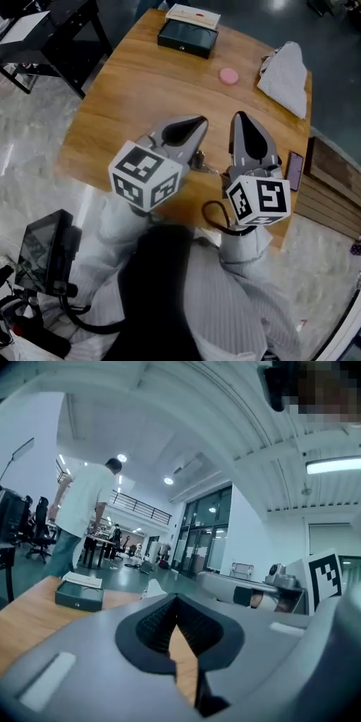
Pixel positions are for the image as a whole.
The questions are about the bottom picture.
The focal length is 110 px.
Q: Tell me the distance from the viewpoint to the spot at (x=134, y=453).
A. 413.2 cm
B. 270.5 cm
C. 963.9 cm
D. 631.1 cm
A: A
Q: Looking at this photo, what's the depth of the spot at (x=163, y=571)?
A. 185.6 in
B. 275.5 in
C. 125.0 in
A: A
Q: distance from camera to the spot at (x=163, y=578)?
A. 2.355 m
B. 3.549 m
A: B
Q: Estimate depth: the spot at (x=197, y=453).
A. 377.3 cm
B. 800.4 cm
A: A
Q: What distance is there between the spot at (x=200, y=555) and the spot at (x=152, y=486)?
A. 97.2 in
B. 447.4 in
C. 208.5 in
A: C
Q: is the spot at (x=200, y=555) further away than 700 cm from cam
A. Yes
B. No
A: B
